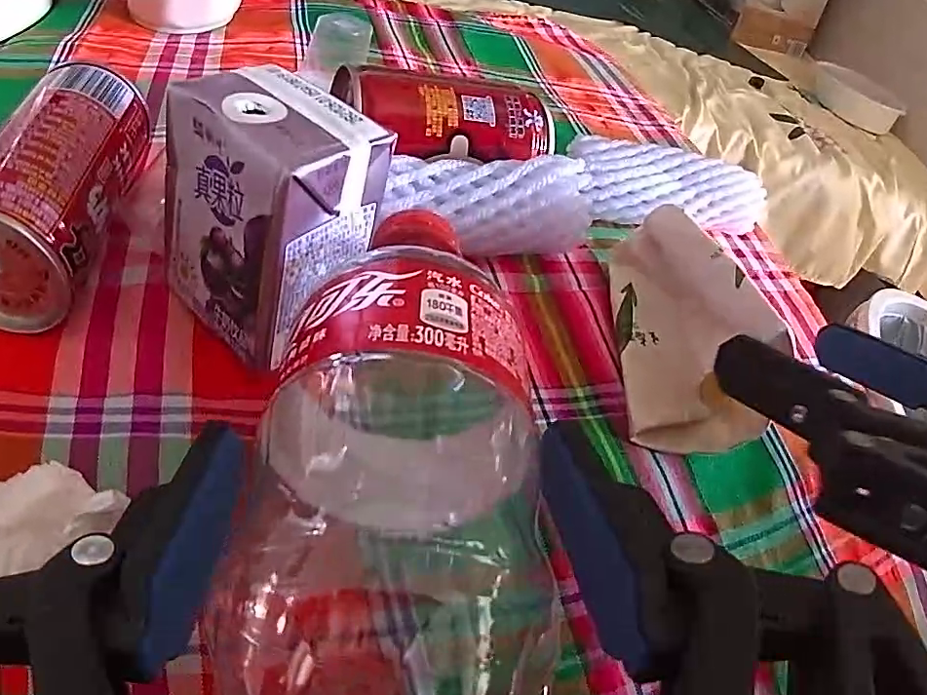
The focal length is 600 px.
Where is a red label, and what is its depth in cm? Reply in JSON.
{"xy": [393, 302], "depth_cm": 11.3}
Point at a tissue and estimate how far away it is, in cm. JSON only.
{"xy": [14, 522], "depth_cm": 9.1}
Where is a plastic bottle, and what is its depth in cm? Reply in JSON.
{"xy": [377, 619], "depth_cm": 8.0}
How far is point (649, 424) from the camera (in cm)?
18.3
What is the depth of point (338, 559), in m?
0.09
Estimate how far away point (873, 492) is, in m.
0.09
